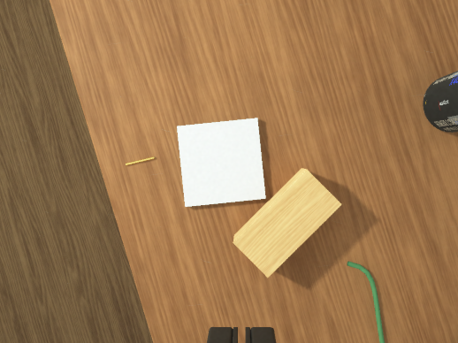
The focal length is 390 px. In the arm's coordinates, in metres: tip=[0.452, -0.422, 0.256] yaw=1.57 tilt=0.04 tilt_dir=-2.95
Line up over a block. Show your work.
Block: at (286, 222)
Spot straight below the gripper: (244, 208)
Gap right in the image ≈ 0.044 m
Gap up in the image ≈ -0.009 m
Image right, in the arm's axes = (cos(yaw), sin(yaw)) = (cos(1.57), sin(1.57)) = (0.001, 1.000)
Image up, in the arm's axes = (-sin(yaw), cos(yaw)) = (-1.000, 0.001)
Move = gap right × image right + gap up × image up = 0.044 × (0.001, 1.000) + (-0.009) × (-1.000, 0.001) = (0.009, 0.044) m
New position = tip + move = (0.452, -0.422) + (0.009, 0.044) = (0.461, -0.378) m
Length of the move = √(0.009² + 0.044²) = 0.045 m
Lined up before moving (within 0.02 m)? 0.045 ≥ 0.02, so no
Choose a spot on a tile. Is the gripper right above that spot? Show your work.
Tile: at (221, 162)
Spot straight below the gripper: (244, 208)
Gap right in the image ≈ -0.027 m
Gap up in the image ≈ 0.054 m
Image right, in the arm's axes = (cos(yaw), sin(yaw)) = (cos(1.57), sin(1.57)) = (0.001, 1.000)
Image up, in the arm's axes = (-sin(yaw), cos(yaw)) = (-1.000, 0.001)
Move = gap right × image right + gap up × image up = -0.027 × (0.001, 1.000) + 0.054 × (-1.000, 0.001) = (-0.054, -0.027) m
New position = tip + move = (0.452, -0.422) + (-0.054, -0.027) = (0.398, -0.449) m
Length of the move = √((-0.054)² + (-0.027)²) = 0.060 m
Lined up (within 0.02 m)? 0.060 ≥ 0.02, so no
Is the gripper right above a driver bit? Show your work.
Driver bit: at (140, 161)
Spot straight below the gripper: (244, 208)
Gap right in the image ≈ -0.122 m
Gap up in the image ≈ 0.054 m
Image right, in the arm's axes = (cos(yaw), sin(yaw)) = (cos(1.57), sin(1.57)) = (0.001, 1.000)
Image up, in the arm's axes = (-sin(yaw), cos(yaw)) = (-1.000, 0.001)
Move = gap right × image right + gap up × image up = -0.122 × (0.001, 1.000) + 0.054 × (-1.000, 0.001) = (-0.054, -0.122) m
New position = tip + move = (0.452, -0.422) + (-0.054, -0.122) = (0.398, -0.544) m
Length of the move = √((-0.054)² + (-0.122)²) = 0.133 m
Lined up (within 0.02 m)? 0.133 ≥ 0.02, so no
